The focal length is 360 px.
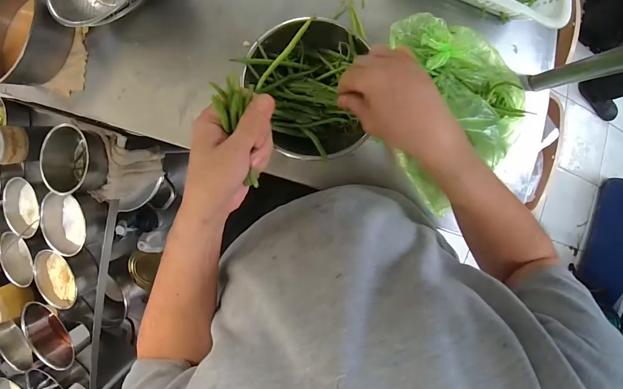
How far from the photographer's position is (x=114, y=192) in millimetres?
545

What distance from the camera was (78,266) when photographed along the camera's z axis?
1.897 ft

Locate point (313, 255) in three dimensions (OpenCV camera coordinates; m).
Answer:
(0.002, 0.053, 0.308)

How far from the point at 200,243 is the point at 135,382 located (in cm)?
16.1

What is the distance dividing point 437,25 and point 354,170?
225mm

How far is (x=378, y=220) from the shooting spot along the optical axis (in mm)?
351

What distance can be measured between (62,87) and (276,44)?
1.250ft

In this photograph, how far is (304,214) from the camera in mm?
373

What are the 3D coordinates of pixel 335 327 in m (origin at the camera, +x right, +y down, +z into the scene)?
(0.018, 0.087, 0.223)

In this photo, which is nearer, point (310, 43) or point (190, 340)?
point (190, 340)

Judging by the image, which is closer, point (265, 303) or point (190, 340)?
point (265, 303)

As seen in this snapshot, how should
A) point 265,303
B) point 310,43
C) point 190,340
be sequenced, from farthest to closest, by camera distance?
point 310,43, point 190,340, point 265,303

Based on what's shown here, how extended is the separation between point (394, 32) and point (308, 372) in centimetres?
39.4

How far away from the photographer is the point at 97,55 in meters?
0.484

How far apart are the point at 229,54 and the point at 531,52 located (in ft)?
1.496

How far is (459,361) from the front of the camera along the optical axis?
186mm

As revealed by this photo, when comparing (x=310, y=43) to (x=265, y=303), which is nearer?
(x=265, y=303)

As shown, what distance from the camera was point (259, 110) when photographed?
295mm

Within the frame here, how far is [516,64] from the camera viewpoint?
44.0 cm

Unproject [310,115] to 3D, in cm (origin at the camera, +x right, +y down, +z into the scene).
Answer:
(0.0, -9.5, 42.6)

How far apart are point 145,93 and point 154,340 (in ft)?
1.178

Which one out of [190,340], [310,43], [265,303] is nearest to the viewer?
[265,303]

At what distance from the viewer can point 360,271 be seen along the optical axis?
277 mm
